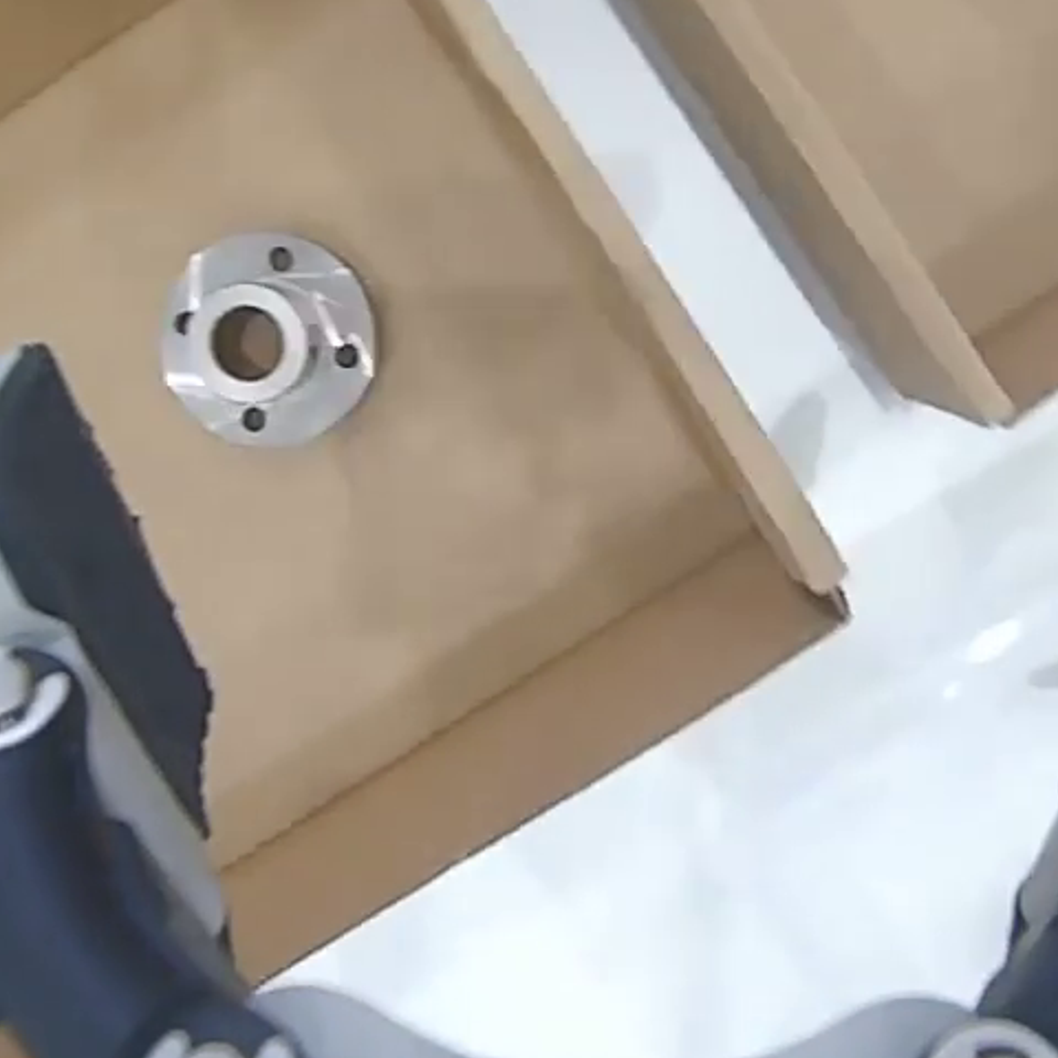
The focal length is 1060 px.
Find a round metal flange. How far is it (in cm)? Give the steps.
Location: (265, 333)
Edge pixels: (268, 234), (268, 448)
Span in the image = 448 - 234 = 214 px
Real span ~ 5.5 cm
Distance = focal length * real span / span in the image = 1060 * 5.5 / 214 = 27.2 cm
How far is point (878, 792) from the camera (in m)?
0.292
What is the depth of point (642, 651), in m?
0.261
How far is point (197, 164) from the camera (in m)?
0.275
